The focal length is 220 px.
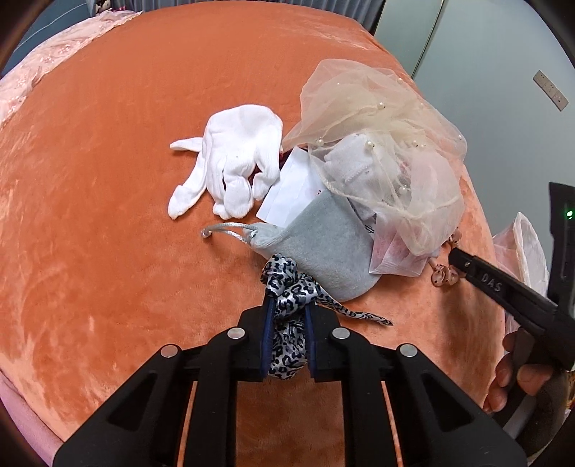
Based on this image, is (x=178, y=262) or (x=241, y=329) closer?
(x=241, y=329)

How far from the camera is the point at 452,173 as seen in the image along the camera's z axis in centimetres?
14.8

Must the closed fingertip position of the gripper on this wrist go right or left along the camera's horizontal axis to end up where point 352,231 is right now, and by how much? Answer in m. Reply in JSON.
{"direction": "right", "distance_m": 0.040}

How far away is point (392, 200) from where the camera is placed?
5.22 inches

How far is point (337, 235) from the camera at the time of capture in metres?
0.128

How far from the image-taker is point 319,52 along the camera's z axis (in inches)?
13.97

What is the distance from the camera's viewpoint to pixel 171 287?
14.0 cm

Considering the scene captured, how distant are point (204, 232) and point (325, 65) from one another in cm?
16.7

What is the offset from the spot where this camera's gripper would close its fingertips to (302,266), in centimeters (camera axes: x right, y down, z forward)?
(0.9, -1.6, -0.5)

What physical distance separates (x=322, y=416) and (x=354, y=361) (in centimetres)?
10.5

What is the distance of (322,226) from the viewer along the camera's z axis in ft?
0.410

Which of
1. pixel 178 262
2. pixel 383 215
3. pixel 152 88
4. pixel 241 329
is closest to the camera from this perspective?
pixel 241 329

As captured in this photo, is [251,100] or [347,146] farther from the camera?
[251,100]

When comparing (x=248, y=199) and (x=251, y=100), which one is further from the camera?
(x=251, y=100)

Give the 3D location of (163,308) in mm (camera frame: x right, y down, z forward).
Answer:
(-88, 53, 132)

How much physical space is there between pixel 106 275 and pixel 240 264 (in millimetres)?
115

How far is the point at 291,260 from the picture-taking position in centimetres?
12.1

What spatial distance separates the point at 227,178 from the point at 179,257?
70 mm

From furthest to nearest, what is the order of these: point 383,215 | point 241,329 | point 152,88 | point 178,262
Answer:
point 152,88, point 178,262, point 383,215, point 241,329

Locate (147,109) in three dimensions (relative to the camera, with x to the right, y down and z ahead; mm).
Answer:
(-181, -161, 210)

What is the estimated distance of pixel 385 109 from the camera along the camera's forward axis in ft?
0.528

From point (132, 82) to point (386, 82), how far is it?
0.385 meters

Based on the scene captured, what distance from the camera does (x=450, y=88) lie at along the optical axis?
1003 mm

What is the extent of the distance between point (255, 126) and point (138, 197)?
121 millimetres

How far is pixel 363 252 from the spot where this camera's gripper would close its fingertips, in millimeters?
54

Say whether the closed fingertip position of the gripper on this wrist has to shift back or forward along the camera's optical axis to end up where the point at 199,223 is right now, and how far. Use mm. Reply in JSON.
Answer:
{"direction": "forward", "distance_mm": 33}

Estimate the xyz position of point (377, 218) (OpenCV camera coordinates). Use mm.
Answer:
(55, -9, 130)
